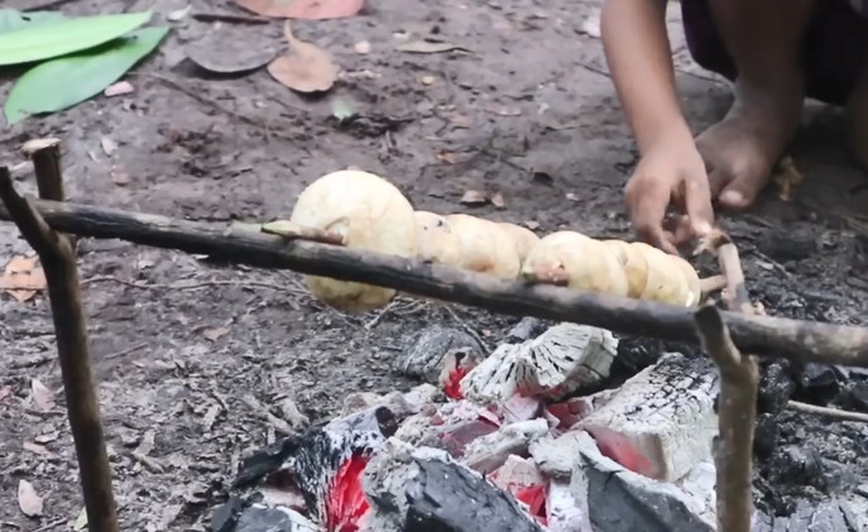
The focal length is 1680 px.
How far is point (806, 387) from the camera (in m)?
1.585
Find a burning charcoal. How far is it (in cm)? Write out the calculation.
Position in the image: (543, 364)
Opposite edges: (461, 388), (617, 344)
Size in the image = √((617 − 461)² + (388 − 344)²) = 162 px
Physical size ≈ 14.7 cm
Distance = focal length × physical size / size in the image = 1680 × 14.7 / 162 = 152.4 cm
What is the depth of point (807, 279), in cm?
184.8
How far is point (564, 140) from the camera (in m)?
2.248
